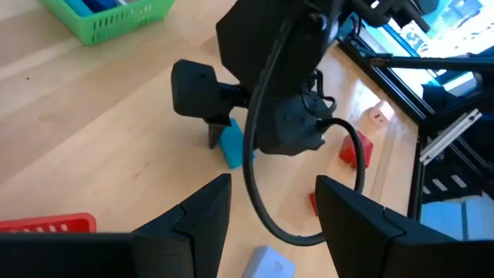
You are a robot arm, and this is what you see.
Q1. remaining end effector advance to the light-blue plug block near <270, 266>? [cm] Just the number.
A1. 11.0

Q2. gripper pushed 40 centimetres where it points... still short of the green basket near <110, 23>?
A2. no

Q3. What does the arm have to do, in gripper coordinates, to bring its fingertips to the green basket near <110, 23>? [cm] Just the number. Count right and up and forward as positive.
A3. -17.2, 8.6, 22.1

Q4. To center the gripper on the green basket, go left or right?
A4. left

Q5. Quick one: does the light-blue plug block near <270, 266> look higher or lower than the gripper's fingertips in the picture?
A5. lower

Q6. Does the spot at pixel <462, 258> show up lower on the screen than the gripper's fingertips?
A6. yes

